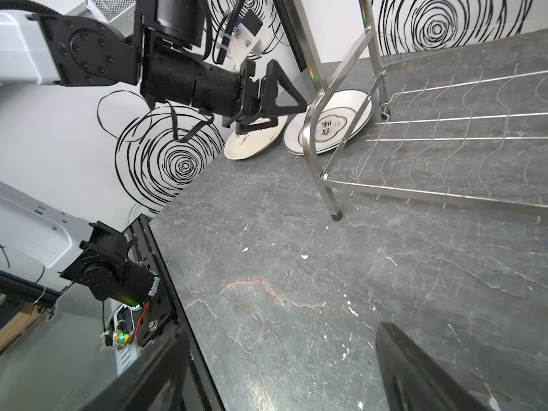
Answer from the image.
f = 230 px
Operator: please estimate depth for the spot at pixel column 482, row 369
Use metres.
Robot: Around 0.185 m
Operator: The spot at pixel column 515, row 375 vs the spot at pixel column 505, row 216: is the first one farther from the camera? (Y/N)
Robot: N
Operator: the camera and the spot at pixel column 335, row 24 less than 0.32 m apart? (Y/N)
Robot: N
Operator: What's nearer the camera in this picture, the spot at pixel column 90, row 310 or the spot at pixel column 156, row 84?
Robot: The spot at pixel column 156, row 84
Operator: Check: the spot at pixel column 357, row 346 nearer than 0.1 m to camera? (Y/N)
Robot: N
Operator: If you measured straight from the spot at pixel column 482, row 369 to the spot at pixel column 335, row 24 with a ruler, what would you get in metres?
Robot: Around 0.801 m
